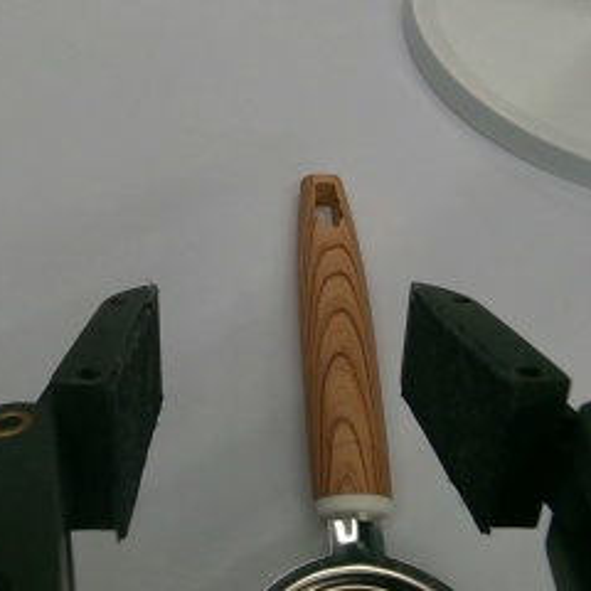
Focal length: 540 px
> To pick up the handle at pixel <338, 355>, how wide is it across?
0.8 inches
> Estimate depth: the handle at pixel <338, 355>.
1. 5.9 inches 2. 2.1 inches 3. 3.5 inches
1.
